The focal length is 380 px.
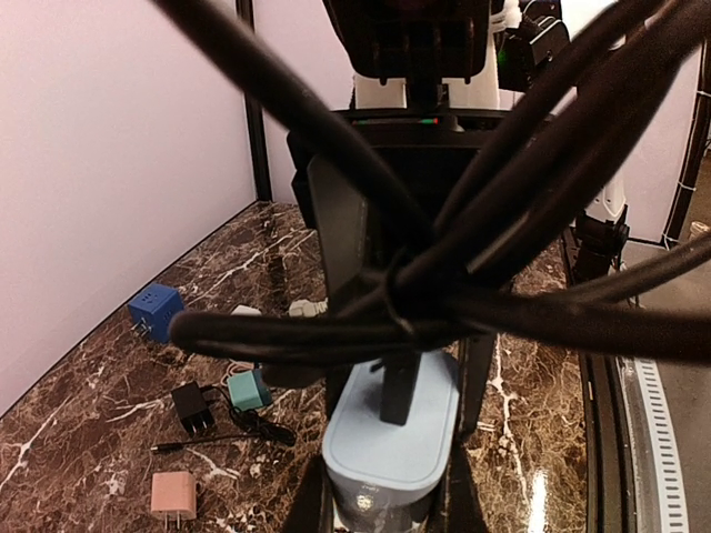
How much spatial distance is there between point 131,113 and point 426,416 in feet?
2.28

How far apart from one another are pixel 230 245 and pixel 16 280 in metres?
0.42

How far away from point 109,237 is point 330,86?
56.8 centimetres

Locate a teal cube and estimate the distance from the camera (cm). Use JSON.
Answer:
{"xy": [250, 390], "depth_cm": 39.8}

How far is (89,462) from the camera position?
0.33 metres

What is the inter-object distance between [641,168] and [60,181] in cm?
107.6

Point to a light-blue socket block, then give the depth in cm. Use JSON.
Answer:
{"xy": [389, 444], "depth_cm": 7.6}

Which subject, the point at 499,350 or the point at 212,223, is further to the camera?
the point at 212,223

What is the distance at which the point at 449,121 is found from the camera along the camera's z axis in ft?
0.40

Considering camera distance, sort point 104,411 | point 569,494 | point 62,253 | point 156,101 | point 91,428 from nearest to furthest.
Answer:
point 569,494 < point 91,428 < point 104,411 < point 62,253 < point 156,101

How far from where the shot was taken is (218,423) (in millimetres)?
388

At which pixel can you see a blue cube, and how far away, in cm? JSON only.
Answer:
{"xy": [153, 311], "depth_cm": 47.1}

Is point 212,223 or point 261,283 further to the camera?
point 212,223

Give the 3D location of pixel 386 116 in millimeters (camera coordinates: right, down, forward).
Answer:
(14, -55, 130)

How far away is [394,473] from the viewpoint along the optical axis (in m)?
0.07

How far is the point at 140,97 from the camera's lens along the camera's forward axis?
572mm

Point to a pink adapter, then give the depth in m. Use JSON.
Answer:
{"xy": [172, 494], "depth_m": 0.069}

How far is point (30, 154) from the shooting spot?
1.313 feet

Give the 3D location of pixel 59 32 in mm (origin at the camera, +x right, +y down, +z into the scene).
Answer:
(-432, -354, 381)

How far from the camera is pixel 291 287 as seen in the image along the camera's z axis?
60.9 centimetres

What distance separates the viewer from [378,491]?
2.75 inches
